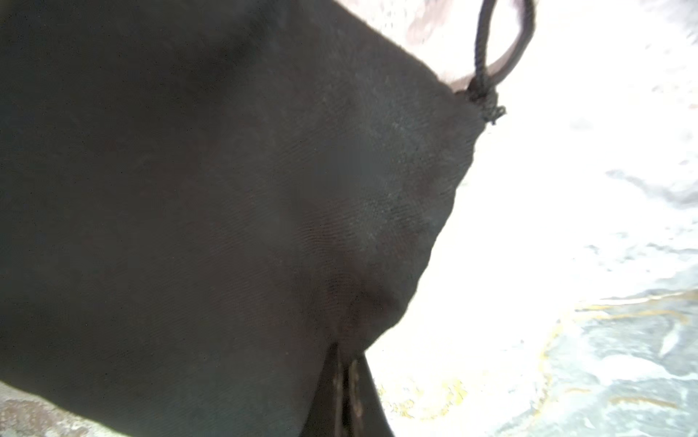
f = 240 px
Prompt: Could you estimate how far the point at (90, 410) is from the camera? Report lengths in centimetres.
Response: I'd estimate 13.3 cm.

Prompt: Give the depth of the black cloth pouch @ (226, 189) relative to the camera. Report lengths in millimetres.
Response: Roughly 114 mm.

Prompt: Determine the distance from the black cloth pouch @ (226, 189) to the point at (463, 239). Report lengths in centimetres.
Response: I'd say 11.0 cm.

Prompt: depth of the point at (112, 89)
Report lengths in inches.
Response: Estimated at 4.3 in.

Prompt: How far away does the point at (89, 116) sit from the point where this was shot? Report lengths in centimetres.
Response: About 11.1 cm.

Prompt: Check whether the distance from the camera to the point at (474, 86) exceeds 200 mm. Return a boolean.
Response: False

